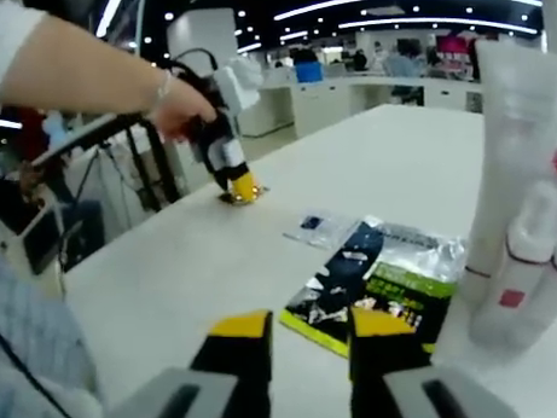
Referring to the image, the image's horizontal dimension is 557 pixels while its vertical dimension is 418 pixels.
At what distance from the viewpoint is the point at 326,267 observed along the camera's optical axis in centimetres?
22.9

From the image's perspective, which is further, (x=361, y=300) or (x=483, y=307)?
(x=361, y=300)

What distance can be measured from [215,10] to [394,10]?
3532 millimetres

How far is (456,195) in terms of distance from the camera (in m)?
0.28

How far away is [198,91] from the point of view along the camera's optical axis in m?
0.28

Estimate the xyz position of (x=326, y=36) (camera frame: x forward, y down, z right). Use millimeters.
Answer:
(4736, -3937, 985)

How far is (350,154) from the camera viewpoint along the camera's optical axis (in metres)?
0.48

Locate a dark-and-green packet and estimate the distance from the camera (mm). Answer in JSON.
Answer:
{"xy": [376, 283], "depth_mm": 197}

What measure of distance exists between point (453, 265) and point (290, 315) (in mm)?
154

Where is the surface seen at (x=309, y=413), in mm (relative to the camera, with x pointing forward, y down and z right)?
(120, 130, 14)

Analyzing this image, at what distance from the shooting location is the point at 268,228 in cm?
30.8

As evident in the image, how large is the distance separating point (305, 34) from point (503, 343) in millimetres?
6317

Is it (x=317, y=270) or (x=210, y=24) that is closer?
(x=317, y=270)

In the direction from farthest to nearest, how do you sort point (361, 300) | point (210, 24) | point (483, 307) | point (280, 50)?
point (280, 50), point (210, 24), point (361, 300), point (483, 307)

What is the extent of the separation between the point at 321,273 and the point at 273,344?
0.08 m

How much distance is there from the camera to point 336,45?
4.70 m

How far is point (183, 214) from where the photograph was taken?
38.2 centimetres

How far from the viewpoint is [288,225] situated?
0.31 m
